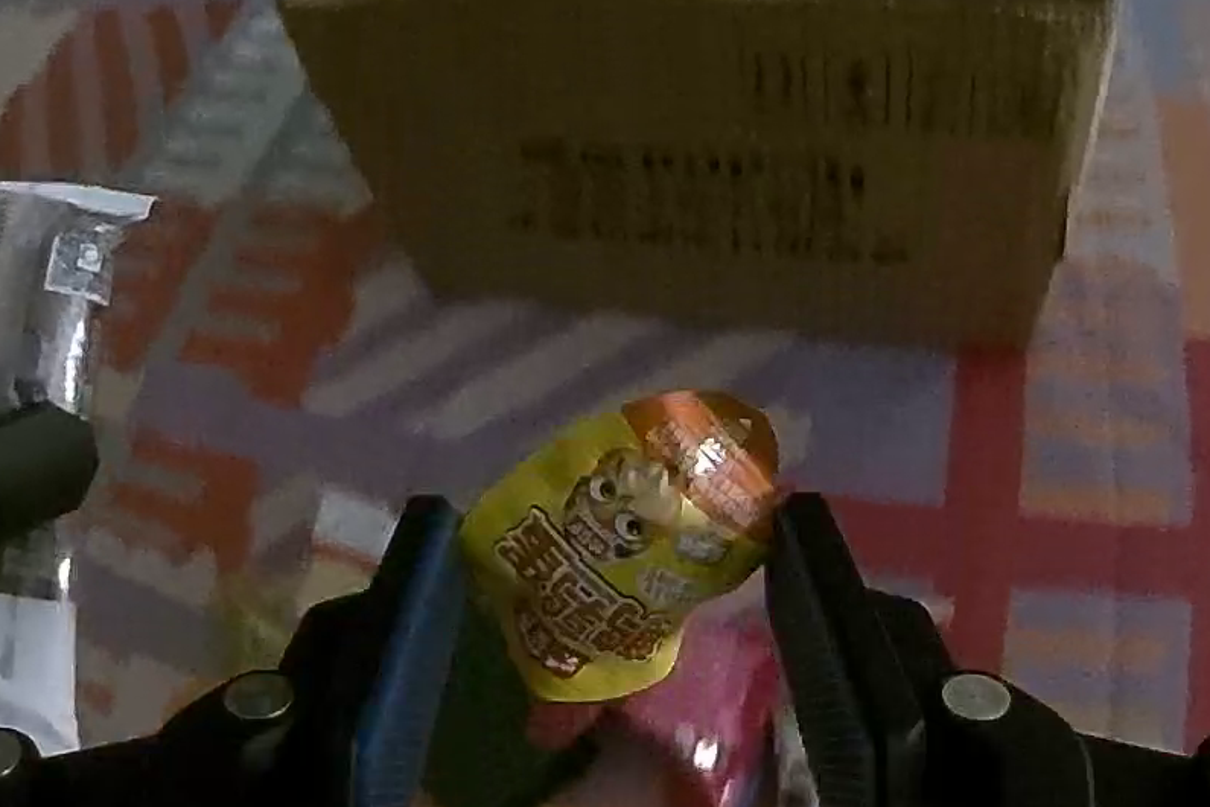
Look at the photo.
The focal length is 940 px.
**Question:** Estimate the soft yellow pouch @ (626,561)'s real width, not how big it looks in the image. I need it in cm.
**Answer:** Around 4.1 cm across.

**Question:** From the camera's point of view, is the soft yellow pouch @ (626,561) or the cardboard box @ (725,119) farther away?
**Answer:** That's the cardboard box.

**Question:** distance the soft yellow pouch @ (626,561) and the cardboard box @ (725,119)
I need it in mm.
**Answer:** Somewhere around 159 mm.

